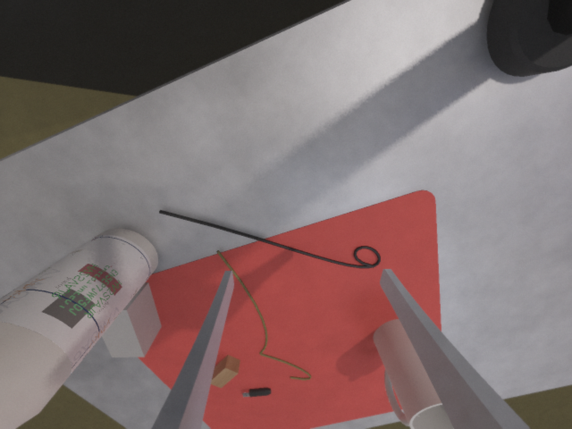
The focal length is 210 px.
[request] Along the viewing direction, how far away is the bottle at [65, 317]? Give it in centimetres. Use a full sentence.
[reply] The depth of the bottle at [65, 317] is 14.8 centimetres.
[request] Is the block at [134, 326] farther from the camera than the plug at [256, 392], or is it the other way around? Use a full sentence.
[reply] When the block at [134, 326] and the plug at [256, 392] are compared by camera distance, the farther is the plug.
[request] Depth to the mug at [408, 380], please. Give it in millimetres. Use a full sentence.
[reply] Relative to the camera, the mug at [408, 380] sits at a depth of 246 millimetres.
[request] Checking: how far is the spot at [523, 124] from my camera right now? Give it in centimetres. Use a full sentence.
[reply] The depth of the spot at [523, 124] is 20.3 centimetres.
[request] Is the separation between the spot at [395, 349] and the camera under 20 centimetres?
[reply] no
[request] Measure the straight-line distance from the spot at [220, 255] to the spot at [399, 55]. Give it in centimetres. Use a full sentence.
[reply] From the spot at [220, 255] to the spot at [399, 55] it is 25.7 centimetres.
